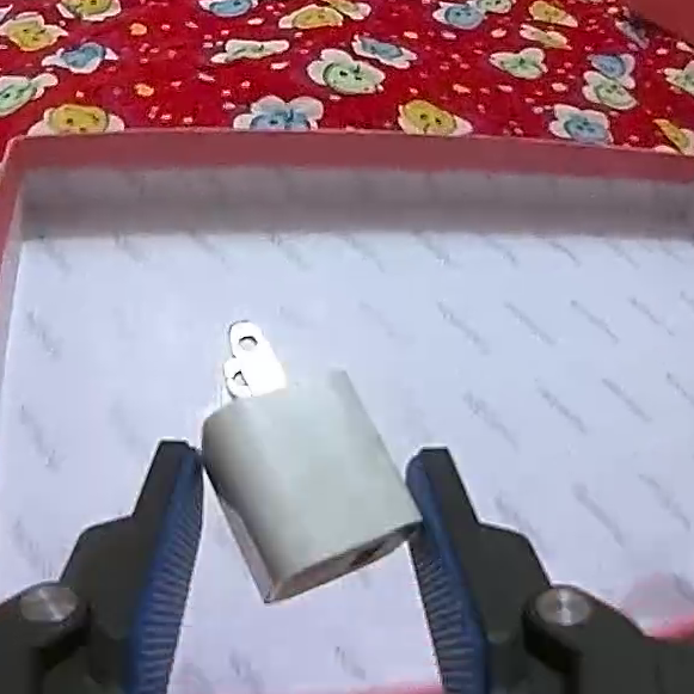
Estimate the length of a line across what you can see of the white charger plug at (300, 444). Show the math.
True size ~ 2.7 cm
Endpoints: (212, 485), (367, 413)
Apparent size = sqrt((367 - 212)**2 + (485 - 413)**2) = 171 px
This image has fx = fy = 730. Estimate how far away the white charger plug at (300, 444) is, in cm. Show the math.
Distance = focal length * true size / apparent size = 730 * 2.7 / 171 = 11.5 cm
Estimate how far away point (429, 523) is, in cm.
10.3
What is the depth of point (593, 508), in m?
0.202
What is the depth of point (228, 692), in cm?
15.8
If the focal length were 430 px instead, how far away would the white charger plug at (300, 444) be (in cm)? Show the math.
Distance = focal length * true size / apparent size = 430 * 2.7 / 171 = 6.8 cm
